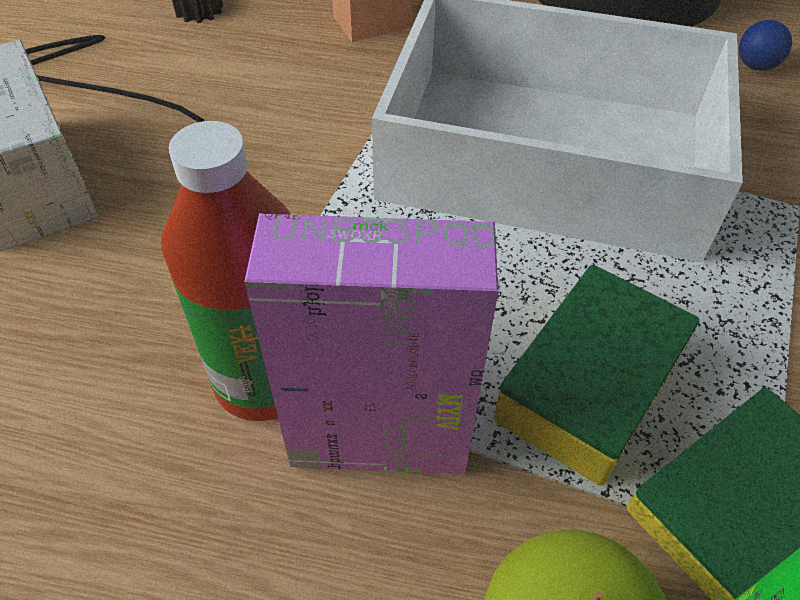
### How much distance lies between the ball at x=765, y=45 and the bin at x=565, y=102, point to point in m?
0.175

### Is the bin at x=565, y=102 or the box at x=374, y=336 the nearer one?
box

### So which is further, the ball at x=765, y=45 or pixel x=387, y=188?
ball at x=765, y=45

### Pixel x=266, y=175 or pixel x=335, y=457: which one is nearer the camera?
pixel x=335, y=457

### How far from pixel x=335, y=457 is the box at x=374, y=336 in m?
0.116

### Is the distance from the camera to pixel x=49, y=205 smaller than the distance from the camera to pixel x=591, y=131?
yes

